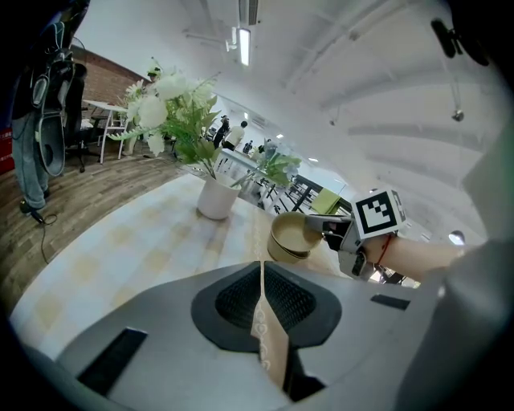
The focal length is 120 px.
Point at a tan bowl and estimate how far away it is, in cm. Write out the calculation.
Pixel: (290, 231)
Edges: (279, 215), (309, 249)
Size in pixels = √((309 - 279)² + (249 - 215)²) = 45 px
Real size ≈ 10.5 cm
Depth = focal length · real size / size in pixels = 120 · 10.5 / 45 = 28.0 cm
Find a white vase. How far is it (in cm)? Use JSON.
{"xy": [217, 200], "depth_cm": 24.9}
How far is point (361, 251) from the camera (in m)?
0.161
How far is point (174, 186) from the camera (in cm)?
28.6
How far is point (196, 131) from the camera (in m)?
0.162
